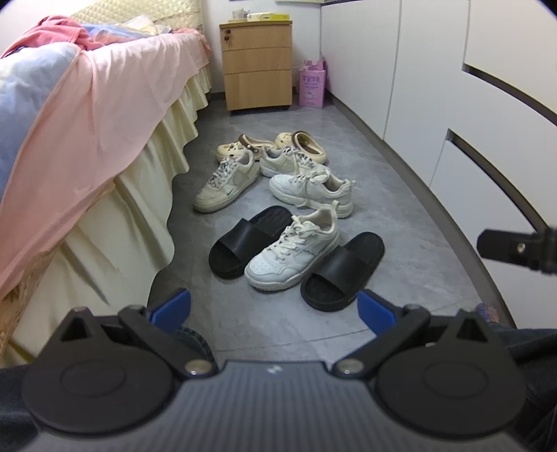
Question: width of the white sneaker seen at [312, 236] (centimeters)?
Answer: 10.8 centimeters

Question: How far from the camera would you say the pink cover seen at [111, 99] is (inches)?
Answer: 14.6 inches

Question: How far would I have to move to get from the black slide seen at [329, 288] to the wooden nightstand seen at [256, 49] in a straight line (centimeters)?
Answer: 131.3 centimeters

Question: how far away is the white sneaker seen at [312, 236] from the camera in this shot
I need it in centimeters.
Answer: 61.0 centimeters

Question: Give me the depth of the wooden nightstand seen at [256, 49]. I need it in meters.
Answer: 1.179 meters

